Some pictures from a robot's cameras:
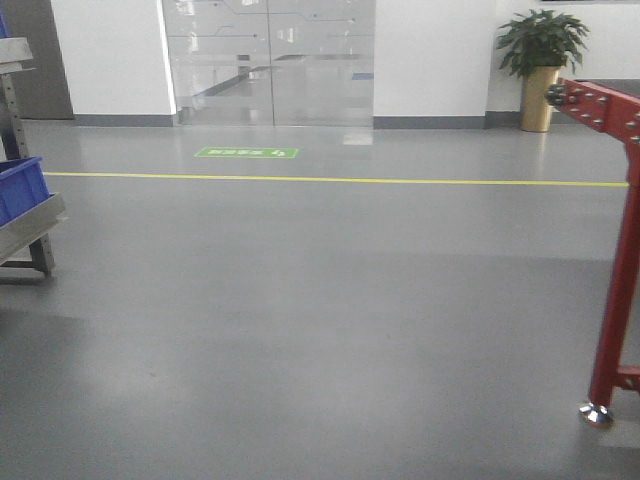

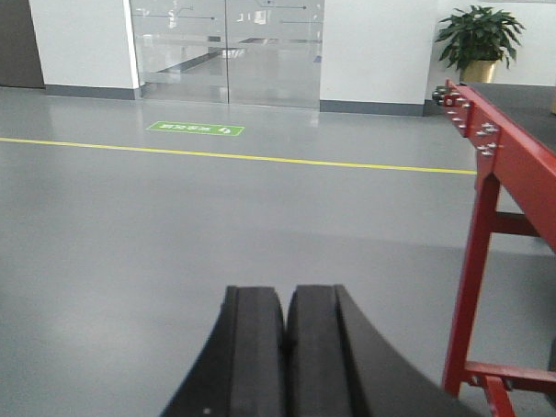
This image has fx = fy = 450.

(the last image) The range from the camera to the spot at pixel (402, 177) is 2.71 meters.
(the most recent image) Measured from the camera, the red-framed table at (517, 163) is 0.78 meters away.
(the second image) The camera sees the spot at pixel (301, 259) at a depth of 1.86 meters.
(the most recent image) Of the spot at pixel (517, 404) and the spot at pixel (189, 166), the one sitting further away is the spot at pixel (189, 166).
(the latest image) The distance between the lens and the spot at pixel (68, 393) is 1.25 meters.
